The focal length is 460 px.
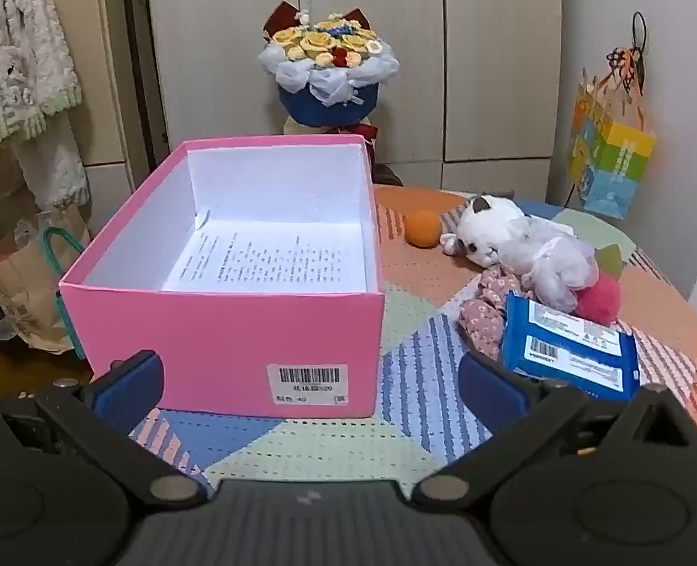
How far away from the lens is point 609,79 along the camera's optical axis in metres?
0.814

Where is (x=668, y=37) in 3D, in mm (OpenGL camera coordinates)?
(635, 447, -632)

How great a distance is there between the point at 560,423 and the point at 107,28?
129.3 centimetres

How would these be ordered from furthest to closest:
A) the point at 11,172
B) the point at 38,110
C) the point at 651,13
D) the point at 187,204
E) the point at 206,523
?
the point at 11,172 > the point at 38,110 > the point at 651,13 > the point at 187,204 > the point at 206,523

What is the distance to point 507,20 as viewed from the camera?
0.978 metres

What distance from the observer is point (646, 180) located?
0.793m

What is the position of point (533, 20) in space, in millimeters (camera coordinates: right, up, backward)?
(499, 662, -982)

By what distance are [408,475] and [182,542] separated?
0.810 ft

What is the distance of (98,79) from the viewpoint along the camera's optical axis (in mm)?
1017

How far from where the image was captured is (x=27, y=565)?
0.124 feet

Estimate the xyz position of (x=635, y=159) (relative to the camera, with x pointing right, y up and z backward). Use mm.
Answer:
(560, 221, -739)

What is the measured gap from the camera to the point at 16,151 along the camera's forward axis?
94.4 centimetres

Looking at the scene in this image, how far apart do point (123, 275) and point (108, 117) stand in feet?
3.253

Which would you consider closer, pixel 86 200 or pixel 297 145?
pixel 297 145

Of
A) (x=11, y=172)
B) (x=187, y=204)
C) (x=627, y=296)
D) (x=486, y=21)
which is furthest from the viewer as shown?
(x=11, y=172)

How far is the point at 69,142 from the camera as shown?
106.0 centimetres

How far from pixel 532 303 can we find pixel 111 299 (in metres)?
0.309

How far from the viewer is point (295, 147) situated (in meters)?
0.480

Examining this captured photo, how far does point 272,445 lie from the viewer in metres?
0.292

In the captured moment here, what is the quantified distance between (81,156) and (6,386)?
751 millimetres

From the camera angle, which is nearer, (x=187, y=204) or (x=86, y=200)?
(x=187, y=204)

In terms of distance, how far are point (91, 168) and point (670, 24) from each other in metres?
1.489

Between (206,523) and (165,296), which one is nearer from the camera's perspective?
(206,523)
